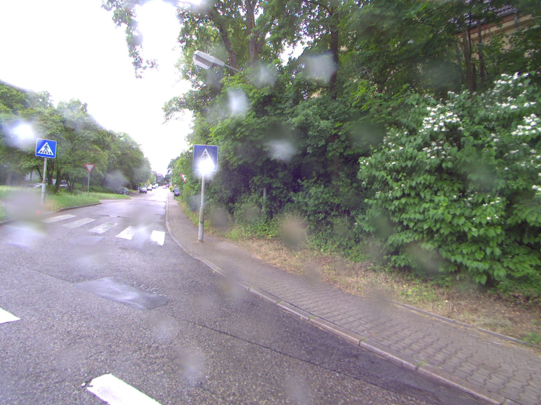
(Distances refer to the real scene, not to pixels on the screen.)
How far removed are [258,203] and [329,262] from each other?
442 cm

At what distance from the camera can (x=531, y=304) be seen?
5.31 m

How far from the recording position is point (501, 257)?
556 cm

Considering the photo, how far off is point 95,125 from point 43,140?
312 centimetres

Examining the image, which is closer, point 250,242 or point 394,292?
point 394,292

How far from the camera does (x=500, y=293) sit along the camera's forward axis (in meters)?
5.56

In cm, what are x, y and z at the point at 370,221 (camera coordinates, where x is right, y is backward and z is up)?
(240, -816, -45)

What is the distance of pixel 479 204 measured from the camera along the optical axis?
5679 mm

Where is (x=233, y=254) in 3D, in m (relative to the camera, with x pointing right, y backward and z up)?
(-1.07, -9.41, -1.42)

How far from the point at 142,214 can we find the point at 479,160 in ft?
63.5

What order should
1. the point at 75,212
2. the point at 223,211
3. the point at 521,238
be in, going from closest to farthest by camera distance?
the point at 521,238
the point at 223,211
the point at 75,212

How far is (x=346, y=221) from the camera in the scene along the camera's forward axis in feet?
29.2

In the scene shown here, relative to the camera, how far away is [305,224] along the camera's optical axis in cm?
991

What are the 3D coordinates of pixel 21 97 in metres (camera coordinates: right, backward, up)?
(-27.84, -36.45, 11.38)

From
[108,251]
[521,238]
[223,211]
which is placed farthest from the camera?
[223,211]

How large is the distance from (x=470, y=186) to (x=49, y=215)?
1497cm

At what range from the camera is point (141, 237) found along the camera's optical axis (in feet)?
36.7

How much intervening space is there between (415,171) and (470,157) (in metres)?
0.99

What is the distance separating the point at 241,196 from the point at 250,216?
172 cm

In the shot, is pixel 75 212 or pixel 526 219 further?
pixel 75 212

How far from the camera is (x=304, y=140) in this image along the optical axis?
8.68 metres

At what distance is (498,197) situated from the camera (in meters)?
5.54

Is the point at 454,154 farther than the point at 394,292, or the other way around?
the point at 394,292
